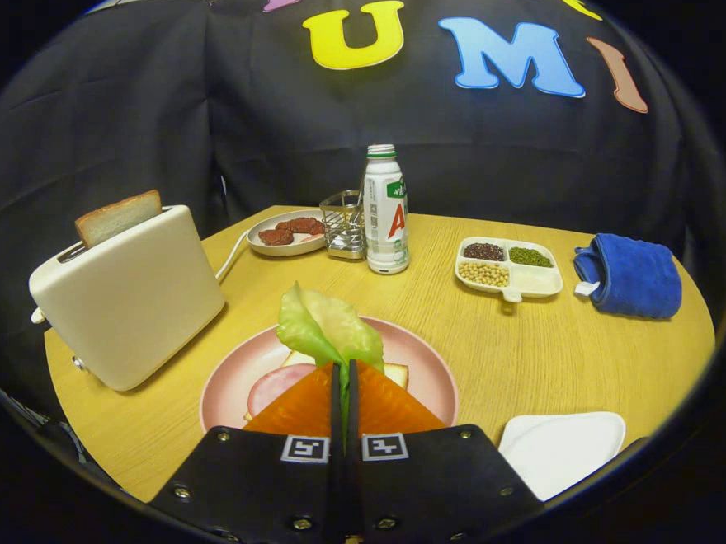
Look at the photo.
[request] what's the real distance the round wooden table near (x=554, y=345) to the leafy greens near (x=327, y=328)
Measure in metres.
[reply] ~0.248 m.
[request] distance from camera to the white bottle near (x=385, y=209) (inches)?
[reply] ~13.4 in.
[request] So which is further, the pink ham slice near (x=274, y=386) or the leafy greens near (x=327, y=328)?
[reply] The pink ham slice.
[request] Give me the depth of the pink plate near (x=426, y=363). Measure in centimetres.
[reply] ~20.6 cm.
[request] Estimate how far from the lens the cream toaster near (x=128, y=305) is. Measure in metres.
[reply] ~0.195 m.
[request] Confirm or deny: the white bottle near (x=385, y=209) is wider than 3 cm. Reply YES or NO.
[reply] YES.
